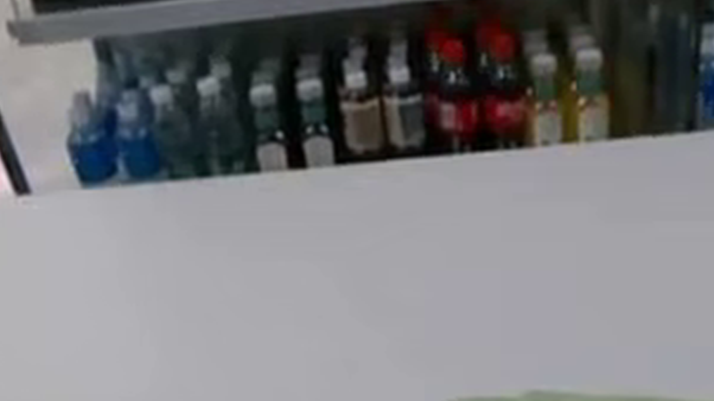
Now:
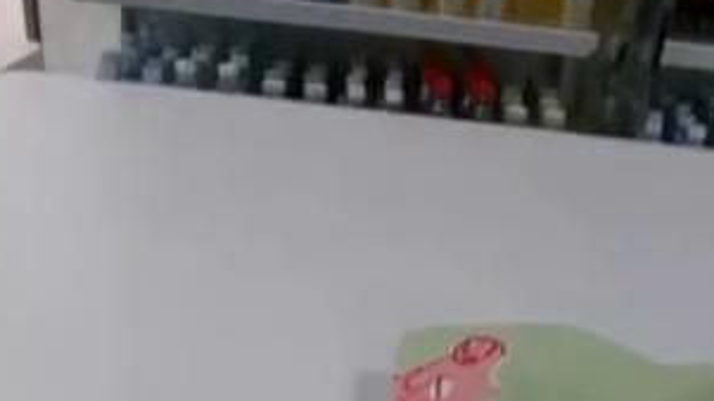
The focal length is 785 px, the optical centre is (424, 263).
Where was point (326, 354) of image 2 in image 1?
out of view
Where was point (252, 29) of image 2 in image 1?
[230, 29]
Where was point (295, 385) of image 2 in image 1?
out of view
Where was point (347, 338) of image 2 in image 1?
out of view
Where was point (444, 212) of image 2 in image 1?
[428, 373]
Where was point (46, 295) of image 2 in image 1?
out of view
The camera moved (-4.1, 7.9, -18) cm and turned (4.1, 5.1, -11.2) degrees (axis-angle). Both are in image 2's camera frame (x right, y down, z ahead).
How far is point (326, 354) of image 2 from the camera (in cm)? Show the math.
Same point in image 1: out of view, so can't triangulate
Depth ≈ 30.5 cm
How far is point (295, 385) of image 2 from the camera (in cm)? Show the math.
Same point in image 1: out of view, so can't triangulate
Depth ≈ 28.6 cm
